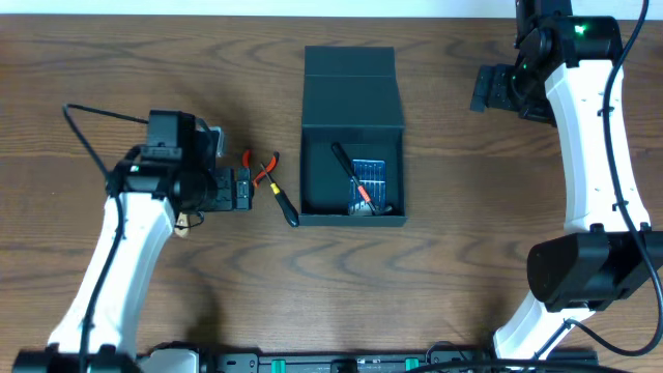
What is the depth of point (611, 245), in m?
0.519
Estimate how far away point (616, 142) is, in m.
0.466
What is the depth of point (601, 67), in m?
0.485
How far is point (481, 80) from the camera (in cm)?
70.7
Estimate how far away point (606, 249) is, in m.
0.438
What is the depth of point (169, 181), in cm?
52.8
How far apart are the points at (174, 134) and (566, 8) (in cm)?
49.9
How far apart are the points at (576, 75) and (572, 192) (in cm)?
12.0
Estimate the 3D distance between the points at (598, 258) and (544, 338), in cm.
19.6
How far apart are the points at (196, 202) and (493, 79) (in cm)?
46.0
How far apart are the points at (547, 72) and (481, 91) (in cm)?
18.9
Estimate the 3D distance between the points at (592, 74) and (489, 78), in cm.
22.9
